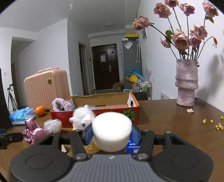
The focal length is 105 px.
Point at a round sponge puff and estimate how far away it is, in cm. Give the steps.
Position in the image: (112, 131)
Opposite edges: (93, 132), (131, 132)
Size in the image = 131 − 93 = 38 px
True size ≈ 4.4 cm
Distance from the camera = focal length × true size / size in the image = 105 × 4.4 / 38 = 12.2 cm
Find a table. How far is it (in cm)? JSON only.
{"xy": [175, 123], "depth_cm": 31.7}
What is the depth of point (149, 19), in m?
1.27
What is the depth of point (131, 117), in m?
0.33
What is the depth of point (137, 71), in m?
2.45
